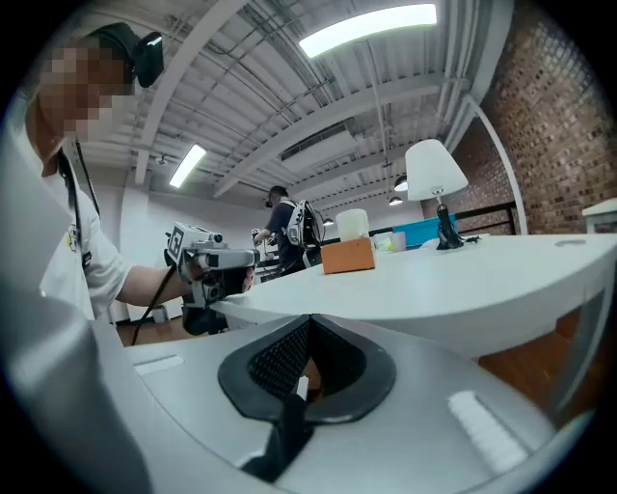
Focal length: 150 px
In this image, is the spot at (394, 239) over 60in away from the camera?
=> No
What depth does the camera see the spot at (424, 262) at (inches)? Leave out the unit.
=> 11.1
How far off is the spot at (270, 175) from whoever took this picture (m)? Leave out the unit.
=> 3.655
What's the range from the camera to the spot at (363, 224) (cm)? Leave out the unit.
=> 38.6
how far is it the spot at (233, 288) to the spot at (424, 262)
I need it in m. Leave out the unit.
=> 0.408
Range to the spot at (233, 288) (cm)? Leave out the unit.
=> 24.8
